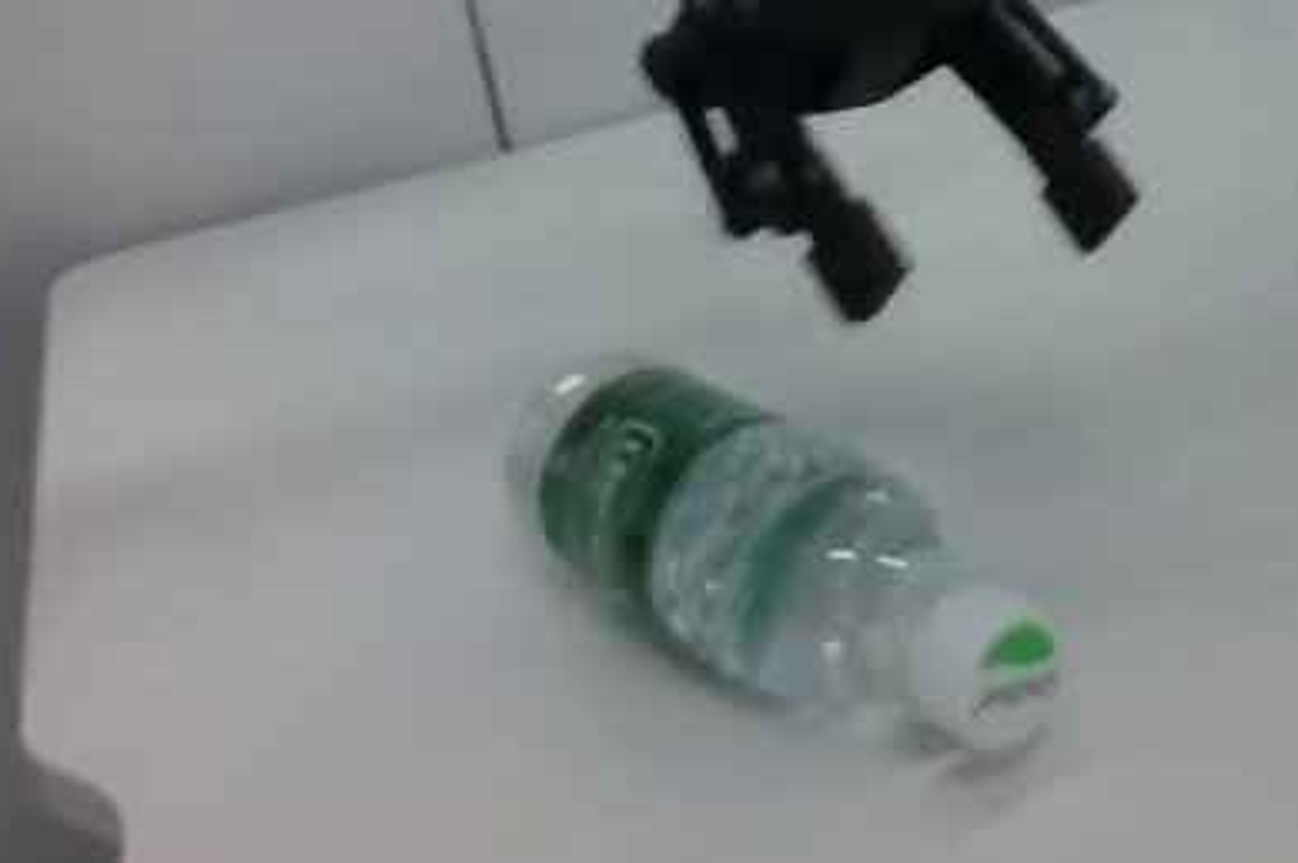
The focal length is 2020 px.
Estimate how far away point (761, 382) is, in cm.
66.2
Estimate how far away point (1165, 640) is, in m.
0.49
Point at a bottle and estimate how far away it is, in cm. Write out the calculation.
Pixel: (771, 553)
Opposite edges: (714, 680), (862, 458)
Size in pixels = √((862 - 714)² + (680 - 458)²) = 267 px
True size ≈ 6.3 cm
Depth = focal length · true size / size in pixels = 2020 · 6.3 / 267 = 47.7 cm
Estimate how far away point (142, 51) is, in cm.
86.3
